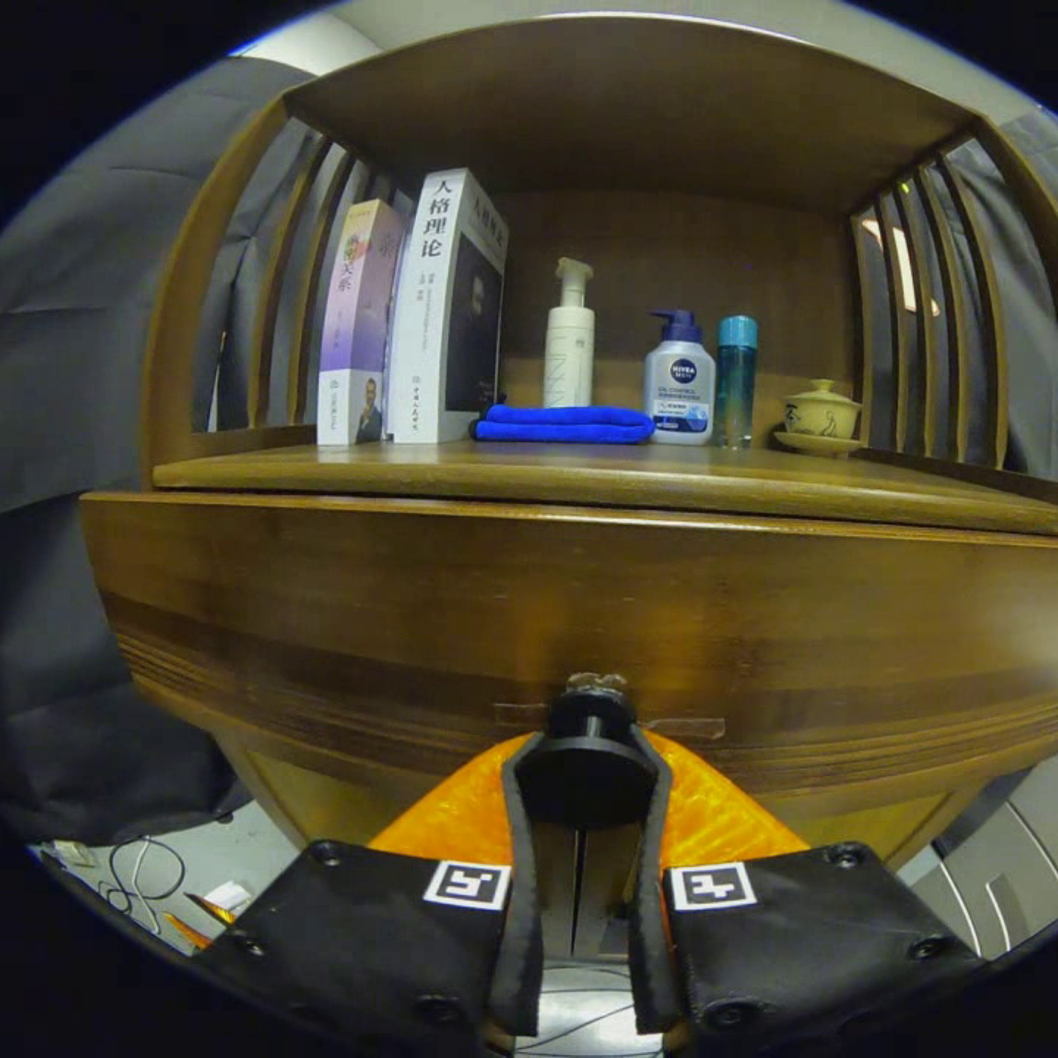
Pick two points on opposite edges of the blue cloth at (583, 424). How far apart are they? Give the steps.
Real size ≈ 13.1 cm
Opposite edges: (476, 422), (653, 426)
Size in pixels = √((653 − 476)² + (426 − 422)²) = 177 px
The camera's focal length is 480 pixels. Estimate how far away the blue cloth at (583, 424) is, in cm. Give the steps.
Depth = focal length × real size / size in pixels = 480 × 13.1 / 177 = 35.5 cm
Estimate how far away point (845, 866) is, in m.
0.061
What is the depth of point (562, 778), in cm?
11.3
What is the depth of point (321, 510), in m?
0.145
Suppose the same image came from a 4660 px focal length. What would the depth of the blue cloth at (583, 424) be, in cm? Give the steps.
Depth = focal length × real size / size in pixels = 4660 × 13.1 / 177 = 344.9 cm
